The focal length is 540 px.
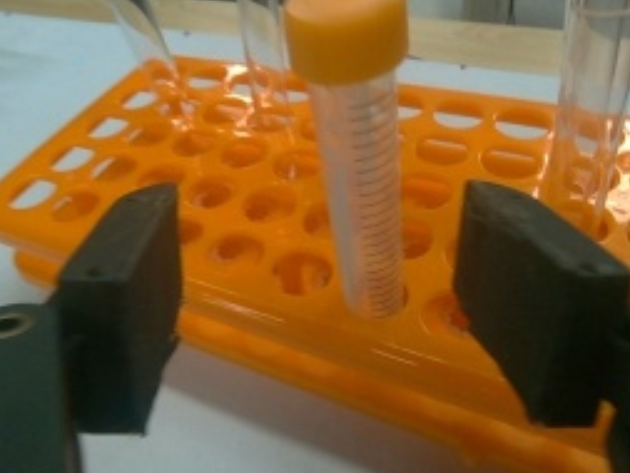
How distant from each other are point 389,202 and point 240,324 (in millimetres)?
63

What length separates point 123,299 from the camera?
0.072 metres

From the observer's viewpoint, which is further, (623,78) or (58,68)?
(58,68)

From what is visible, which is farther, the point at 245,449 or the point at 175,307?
the point at 245,449

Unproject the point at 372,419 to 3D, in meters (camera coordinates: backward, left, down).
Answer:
(-0.175, -0.018, 0.058)

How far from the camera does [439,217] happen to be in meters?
0.167

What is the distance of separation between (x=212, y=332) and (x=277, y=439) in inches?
1.56

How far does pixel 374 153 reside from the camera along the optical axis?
0.108 m

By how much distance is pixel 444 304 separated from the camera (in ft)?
0.482

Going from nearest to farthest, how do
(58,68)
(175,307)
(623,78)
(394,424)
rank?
1. (175,307)
2. (623,78)
3. (394,424)
4. (58,68)

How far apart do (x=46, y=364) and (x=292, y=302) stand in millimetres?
91

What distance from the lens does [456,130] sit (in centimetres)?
19.8

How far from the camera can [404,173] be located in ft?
0.604

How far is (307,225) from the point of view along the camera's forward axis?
0.565 ft

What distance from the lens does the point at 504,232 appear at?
0.286ft

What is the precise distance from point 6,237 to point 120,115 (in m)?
0.071

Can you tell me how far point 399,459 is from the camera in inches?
6.51

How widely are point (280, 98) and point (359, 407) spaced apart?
0.402ft

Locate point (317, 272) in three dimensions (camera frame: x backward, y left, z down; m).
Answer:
(-0.160, 0.000, 0.011)

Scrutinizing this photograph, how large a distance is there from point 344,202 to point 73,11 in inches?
19.62

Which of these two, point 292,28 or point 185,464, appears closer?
point 292,28

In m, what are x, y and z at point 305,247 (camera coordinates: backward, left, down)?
(-0.162, 0.003, 0.003)

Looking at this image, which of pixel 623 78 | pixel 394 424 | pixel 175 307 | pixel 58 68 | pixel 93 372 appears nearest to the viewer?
pixel 93 372
